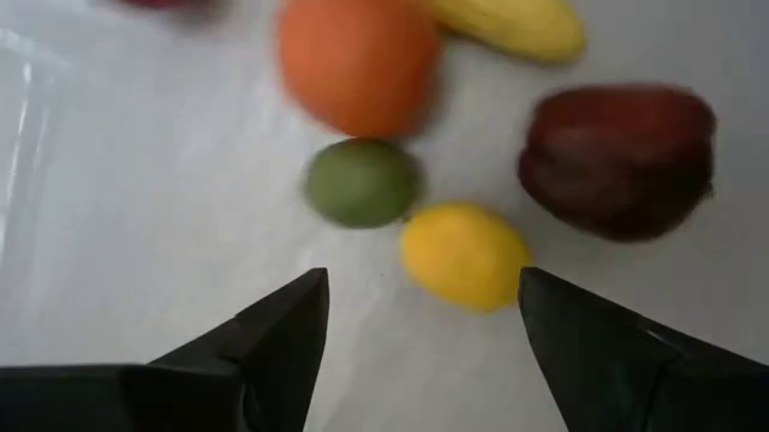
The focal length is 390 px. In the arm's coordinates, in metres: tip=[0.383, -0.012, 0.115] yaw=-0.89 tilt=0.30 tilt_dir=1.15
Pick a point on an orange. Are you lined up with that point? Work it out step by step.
Orange: at (358, 46)
Spot straight below the gripper: (432, 250)
Error right in the picture ~ -0.026 m
Error up in the picture ~ 0.082 m
Picture right, in the arm's axes = (cos(yaw), sin(yaw)) = (cos(-0.89), sin(-0.89)) = (0.629, -0.777)
Picture up, in the arm's axes = (-sin(yaw), cos(yaw)) = (0.777, 0.629)
Move = error right * picture right + error up * picture up = -0.026 * (0.629, -0.777) + 0.082 * (0.777, 0.629) = (0.047, 0.072) m
New position = tip + move = (0.383, -0.012) + (0.047, 0.072) = (0.430, 0.060) m
Distance to move = sqrt(0.047**2 + 0.072**2) = 0.086 m
Lined up (within 0.02 m)? 0.086 >= 0.02, so no
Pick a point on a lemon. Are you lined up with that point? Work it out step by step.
Lemon: at (465, 258)
Spot straight below the gripper: (432, 250)
Error right in the picture ~ 0.015 m
Error up in the picture ~ -0.003 m
Picture right, in the arm's axes = (cos(yaw), sin(yaw)) = (cos(-0.89), sin(-0.89)) = (0.629, -0.777)
Picture up, in the arm's axes = (-sin(yaw), cos(yaw)) = (0.777, 0.629)
Move = error right * picture right + error up * picture up = 0.015 * (0.629, -0.777) + (-0.003) * (0.777, 0.629) = (0.007, -0.014) m
New position = tip + move = (0.383, -0.012) + (0.007, -0.014) = (0.390, -0.026) m
Distance to move = sqrt(0.007**2 + (-0.014)**2) = 0.016 m
Lined up (within 0.02 m)? 0.016 < 0.02, so yes
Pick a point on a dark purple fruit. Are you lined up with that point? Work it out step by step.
Dark purple fruit: at (615, 162)
Spot straight below the gripper: (432, 250)
Error right in the picture ~ 0.067 m
Error up in the picture ~ 0.037 m
Picture right, in the arm's axes = (cos(yaw), sin(yaw)) = (cos(-0.89), sin(-0.89)) = (0.629, -0.777)
Picture up, in the arm's axes = (-sin(yaw), cos(yaw)) = (0.777, 0.629)
Move = error right * picture right + error up * picture up = 0.067 * (0.629, -0.777) + 0.037 * (0.777, 0.629) = (0.071, -0.029) m
New position = tip + move = (0.383, -0.012) + (0.071, -0.029) = (0.454, -0.041) m
Distance to move = sqrt(0.071**2 + (-0.029)**2) = 0.077 m
Lined up (within 0.02 m)? 0.077 >= 0.02, so no
